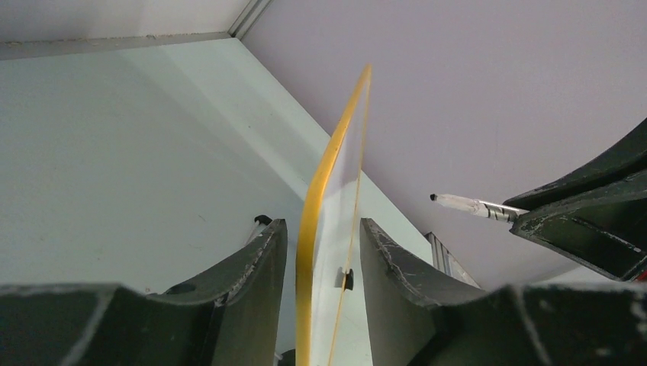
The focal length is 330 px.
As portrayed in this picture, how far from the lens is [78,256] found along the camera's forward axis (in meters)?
0.259

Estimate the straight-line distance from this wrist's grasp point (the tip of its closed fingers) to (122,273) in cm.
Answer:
21.9

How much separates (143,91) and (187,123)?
0.066 meters

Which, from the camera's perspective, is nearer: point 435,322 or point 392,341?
point 435,322

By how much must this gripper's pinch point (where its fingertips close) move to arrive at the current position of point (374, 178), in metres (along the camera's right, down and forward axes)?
(0.131, -0.033, 0.732)

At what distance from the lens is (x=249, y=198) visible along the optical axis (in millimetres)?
449

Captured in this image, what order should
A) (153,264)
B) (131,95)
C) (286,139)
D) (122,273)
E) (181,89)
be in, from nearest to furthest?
(122,273) → (153,264) → (131,95) → (181,89) → (286,139)

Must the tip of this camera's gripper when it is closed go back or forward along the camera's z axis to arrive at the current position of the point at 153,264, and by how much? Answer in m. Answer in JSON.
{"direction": "forward", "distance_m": 0.150}

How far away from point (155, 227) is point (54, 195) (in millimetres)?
84

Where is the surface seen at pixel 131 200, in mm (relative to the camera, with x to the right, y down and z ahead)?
(-192, 17, 322)

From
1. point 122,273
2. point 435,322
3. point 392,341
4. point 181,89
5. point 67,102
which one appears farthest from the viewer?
point 181,89

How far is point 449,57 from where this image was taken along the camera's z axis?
72.4cm

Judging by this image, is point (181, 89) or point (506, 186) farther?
point (506, 186)

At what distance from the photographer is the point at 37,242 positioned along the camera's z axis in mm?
245

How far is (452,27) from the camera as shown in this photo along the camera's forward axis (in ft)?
2.286

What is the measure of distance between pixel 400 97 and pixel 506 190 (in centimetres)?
35.8

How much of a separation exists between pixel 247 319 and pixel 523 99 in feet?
2.716

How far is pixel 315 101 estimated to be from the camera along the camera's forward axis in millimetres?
824

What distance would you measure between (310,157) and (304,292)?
0.538m

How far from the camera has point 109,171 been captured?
32.3 centimetres

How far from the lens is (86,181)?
0.983 feet

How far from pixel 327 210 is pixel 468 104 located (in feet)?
2.351

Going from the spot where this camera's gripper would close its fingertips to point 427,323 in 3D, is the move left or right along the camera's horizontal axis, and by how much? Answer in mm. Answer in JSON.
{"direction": "right", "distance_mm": 17}

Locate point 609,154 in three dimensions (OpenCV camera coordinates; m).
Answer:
(0.188, -0.019, 0.215)

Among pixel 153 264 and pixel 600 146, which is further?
pixel 600 146

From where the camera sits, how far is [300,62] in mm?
792

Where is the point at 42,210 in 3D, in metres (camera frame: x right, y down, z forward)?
(-0.227, 0.022, 0.260)
